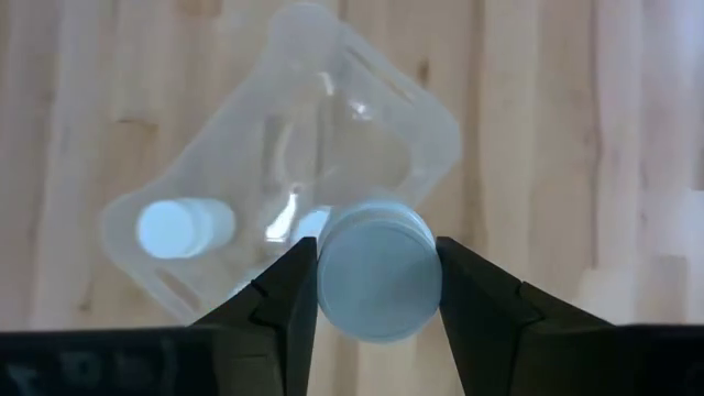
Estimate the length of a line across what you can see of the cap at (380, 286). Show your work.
Real size ≈ 3.9 cm
Edge pixels: (380, 200), (380, 342)
Apparent size = 342 - 200 = 142 px
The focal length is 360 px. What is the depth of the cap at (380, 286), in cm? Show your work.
Distance = focal length · real size / apparent size = 360 · 3.9 / 142 = 9.9 cm
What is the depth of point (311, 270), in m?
0.09
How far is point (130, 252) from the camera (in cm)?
28.9
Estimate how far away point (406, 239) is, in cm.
9.3
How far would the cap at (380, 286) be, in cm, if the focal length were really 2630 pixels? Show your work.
Distance = focal length · real size / apparent size = 2630 · 3.9 / 142 = 72.2 cm
